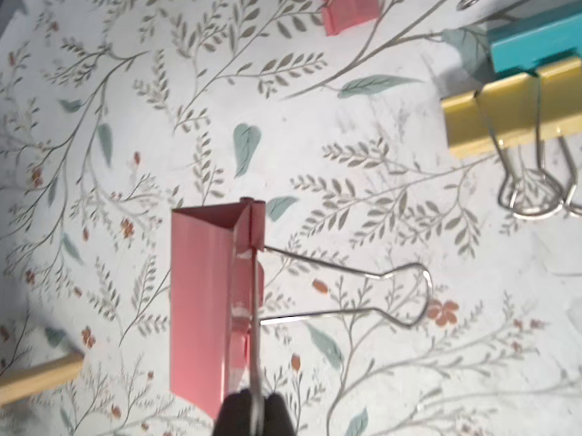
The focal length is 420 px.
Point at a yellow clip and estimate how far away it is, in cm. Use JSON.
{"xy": [509, 97], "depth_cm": 17.1}
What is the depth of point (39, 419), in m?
0.40
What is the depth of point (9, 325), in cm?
40.8
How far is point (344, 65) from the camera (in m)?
0.22
